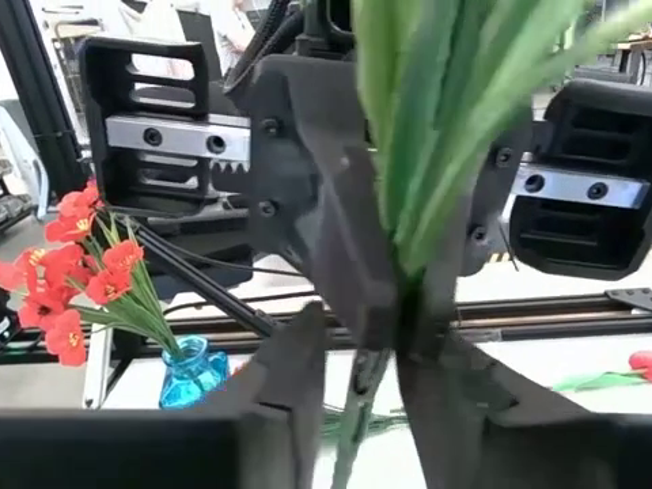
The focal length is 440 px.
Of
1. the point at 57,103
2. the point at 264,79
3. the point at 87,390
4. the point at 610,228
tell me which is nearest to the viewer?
the point at 264,79

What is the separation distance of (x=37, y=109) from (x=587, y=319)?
0.74 metres

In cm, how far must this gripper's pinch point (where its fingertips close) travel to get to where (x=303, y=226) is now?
3.6

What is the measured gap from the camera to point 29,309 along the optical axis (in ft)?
1.06

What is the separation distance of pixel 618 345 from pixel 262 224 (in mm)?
592

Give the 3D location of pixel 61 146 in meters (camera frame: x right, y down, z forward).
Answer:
(-0.312, -0.116, 0.510)

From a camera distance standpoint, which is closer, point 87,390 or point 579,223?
point 579,223

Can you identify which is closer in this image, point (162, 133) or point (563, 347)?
point (162, 133)

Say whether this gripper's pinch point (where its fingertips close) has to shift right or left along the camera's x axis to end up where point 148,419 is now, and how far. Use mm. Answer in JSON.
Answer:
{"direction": "left", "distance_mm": 23}

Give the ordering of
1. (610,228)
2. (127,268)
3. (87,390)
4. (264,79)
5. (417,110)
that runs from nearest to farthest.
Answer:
(417,110) → (264,79) → (610,228) → (127,268) → (87,390)

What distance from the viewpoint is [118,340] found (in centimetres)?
62.3

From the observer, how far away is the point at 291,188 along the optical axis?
0.13 m

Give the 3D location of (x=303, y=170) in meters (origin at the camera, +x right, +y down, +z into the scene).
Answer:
(-0.007, -0.022, 0.129)

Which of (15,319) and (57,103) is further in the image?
(15,319)

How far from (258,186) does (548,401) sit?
102 millimetres

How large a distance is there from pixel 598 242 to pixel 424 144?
0.11m

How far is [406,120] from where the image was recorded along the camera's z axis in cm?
7.4

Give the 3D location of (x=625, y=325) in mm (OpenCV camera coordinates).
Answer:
(395, 107, 579)

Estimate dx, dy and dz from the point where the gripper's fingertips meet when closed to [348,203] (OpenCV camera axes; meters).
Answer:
(-0.004, -0.028, -0.014)

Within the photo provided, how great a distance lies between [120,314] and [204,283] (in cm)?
23.5

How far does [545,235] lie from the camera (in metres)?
0.15

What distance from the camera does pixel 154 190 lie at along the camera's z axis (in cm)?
15.1

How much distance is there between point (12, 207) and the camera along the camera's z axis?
349.1 centimetres

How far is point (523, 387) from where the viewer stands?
0.07 m

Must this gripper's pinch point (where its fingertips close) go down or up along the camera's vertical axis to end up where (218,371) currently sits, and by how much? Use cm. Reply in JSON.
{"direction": "down", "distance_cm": 11.6}

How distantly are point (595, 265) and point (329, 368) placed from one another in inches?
18.72

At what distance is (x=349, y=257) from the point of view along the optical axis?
8.8 centimetres
